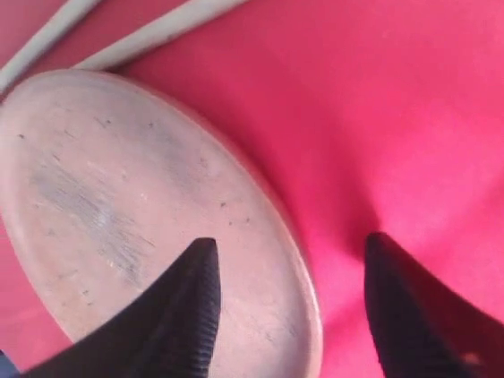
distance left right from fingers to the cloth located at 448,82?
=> Right 0.036 m
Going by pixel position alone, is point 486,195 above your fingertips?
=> Yes
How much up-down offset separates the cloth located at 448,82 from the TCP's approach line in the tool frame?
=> Up 0.052 m
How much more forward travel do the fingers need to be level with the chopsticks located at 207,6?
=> About 0.027 m
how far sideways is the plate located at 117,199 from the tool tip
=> Left 0.062 m
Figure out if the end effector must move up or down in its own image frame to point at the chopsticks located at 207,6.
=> Up
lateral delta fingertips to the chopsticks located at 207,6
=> Left 0.023 m
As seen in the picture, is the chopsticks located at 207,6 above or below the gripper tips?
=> Above
